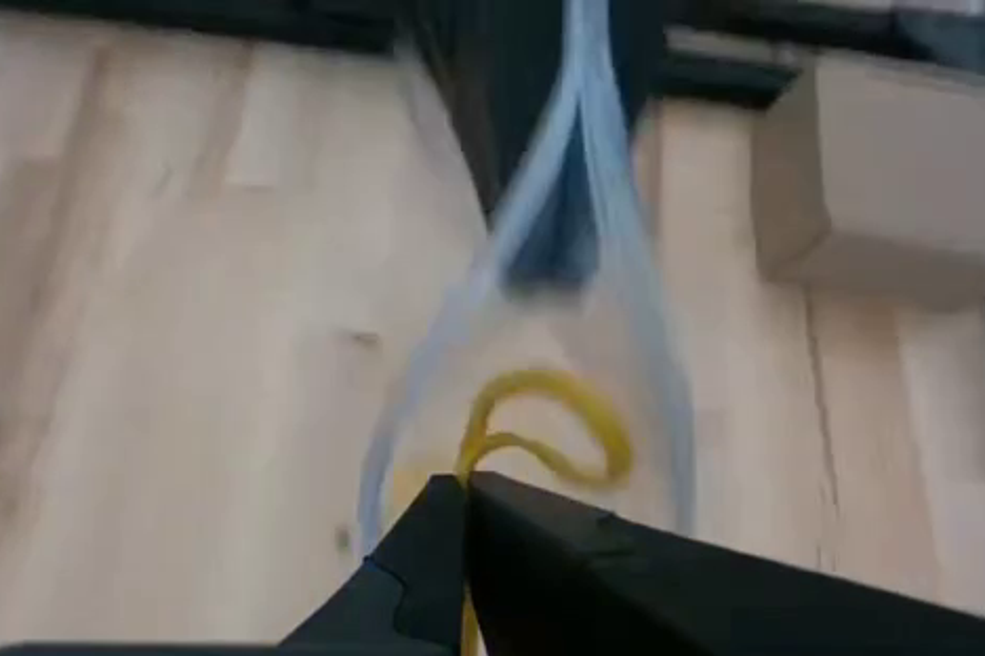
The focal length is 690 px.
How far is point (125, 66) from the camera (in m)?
0.372
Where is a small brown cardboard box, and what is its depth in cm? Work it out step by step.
Position in the image: (895, 186)
Endpoints: (888, 297), (921, 68)
Size in pixels = √((921 − 888)² + (297 − 68)²) = 231 px
Real size ≈ 11.5 cm
Depth = focal length × real size ÷ size in pixels = 690 × 11.5 ÷ 231 = 34.4 cm
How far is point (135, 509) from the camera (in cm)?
29.0
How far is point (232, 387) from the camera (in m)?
0.312
